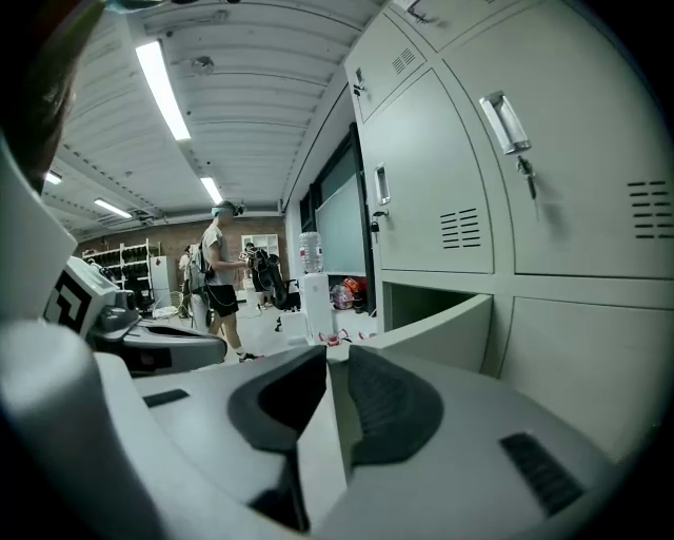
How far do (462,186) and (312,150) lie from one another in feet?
8.23

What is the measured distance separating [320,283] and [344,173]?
1568mm

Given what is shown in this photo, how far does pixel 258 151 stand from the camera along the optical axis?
213.5cm

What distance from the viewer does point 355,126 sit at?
4.932 ft

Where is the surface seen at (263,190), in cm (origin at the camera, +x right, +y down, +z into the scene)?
(-178.9, -192.0, 353.5)

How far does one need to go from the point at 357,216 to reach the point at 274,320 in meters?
2.21

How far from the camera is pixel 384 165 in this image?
34.9 cm

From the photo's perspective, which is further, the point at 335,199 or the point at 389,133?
the point at 335,199

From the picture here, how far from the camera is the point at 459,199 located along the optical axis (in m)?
0.21

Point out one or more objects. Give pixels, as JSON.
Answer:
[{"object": "door", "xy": [442, 328]}]

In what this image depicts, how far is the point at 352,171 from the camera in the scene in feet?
6.16

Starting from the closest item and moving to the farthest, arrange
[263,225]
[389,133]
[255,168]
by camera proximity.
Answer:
[389,133], [255,168], [263,225]

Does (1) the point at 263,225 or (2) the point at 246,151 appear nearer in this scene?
(2) the point at 246,151

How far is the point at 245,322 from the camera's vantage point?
2605mm

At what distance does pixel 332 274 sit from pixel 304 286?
105.5 cm

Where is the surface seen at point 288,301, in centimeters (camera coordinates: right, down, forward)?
(-72.7, 51.5, 234.1)

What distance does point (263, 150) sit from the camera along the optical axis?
7.005 feet

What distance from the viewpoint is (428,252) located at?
11.07 inches
